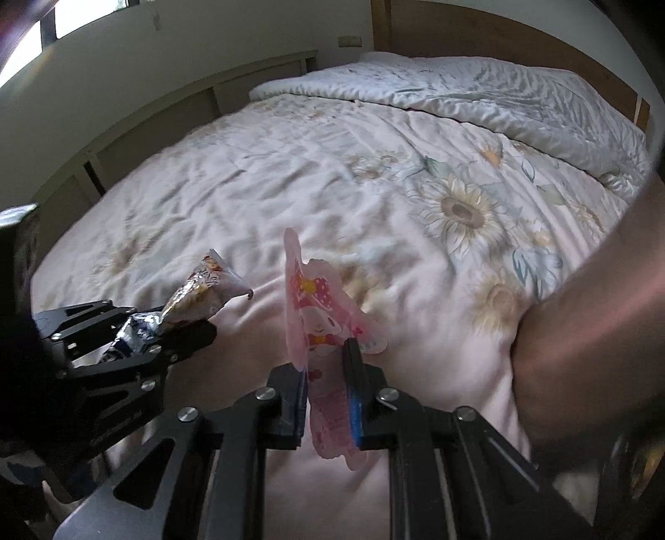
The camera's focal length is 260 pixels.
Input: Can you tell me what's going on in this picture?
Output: Black grippers hold a pink cartoon-printed plastic item and a shiny crinkled wrapper over a bed with floral bedding, with someone's bare limb at the right.
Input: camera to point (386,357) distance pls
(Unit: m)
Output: 0.15 m
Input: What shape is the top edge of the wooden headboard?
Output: It looks like a curved arch sloping down to the right.
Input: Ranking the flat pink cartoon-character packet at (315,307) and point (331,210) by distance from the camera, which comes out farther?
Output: point (331,210)
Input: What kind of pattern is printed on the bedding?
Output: It has a floral print with large sunflower-like blooms and leaves.
